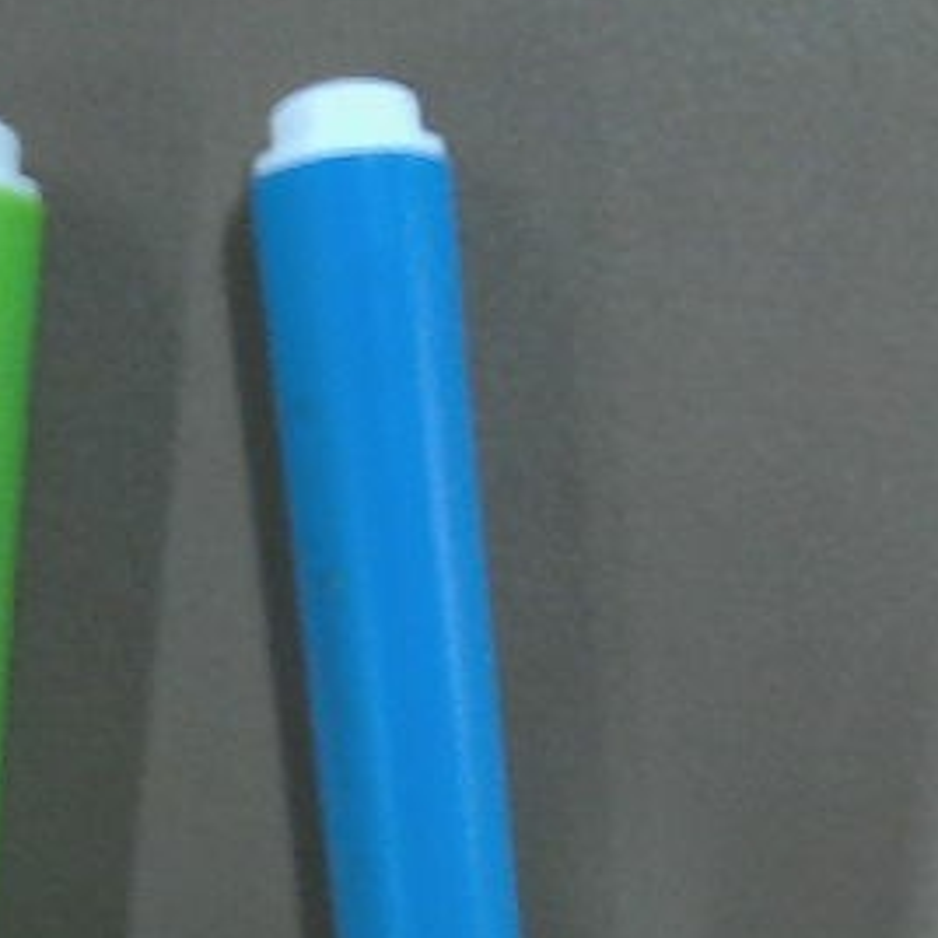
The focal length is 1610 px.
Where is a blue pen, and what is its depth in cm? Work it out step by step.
Pixel: (355, 180)
Edge pixels: (322, 807), (504, 790)
Span in pixels = √((504 − 322)² + (807 − 790)²) = 183 px
True span ≈ 1.5 cm
Distance = focal length × true span / span in pixels = 1610 × 1.5 / 183 = 13.2 cm
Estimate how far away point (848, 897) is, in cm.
14.4
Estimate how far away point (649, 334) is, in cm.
13.7
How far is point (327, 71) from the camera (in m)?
0.133
